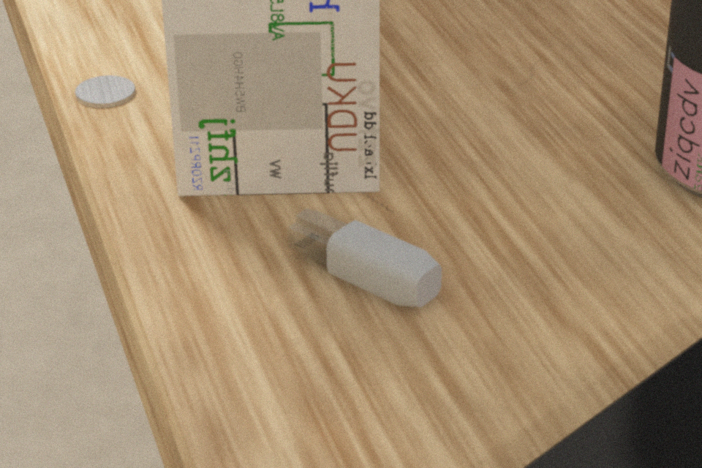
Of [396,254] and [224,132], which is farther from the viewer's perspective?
[224,132]

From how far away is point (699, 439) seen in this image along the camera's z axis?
35.3cm

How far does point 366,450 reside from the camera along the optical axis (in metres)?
0.364

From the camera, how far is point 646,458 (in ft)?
1.141

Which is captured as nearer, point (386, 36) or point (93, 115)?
point (93, 115)

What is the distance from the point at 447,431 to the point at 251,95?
0.124 meters

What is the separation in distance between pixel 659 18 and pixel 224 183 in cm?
19.1

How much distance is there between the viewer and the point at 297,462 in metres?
0.360

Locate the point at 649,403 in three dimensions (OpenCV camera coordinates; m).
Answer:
(0.070, 0.040, 0.364)

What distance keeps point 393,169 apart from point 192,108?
0.067 meters

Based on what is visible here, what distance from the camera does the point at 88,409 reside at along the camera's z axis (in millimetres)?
1648

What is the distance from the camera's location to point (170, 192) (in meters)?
0.462

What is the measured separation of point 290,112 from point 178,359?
8.8 centimetres

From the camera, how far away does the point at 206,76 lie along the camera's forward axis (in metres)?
0.438

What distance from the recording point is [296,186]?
1.503 feet

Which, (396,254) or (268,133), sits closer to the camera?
(396,254)

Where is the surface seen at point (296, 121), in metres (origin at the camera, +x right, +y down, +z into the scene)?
(-0.016, -0.032, 0.446)
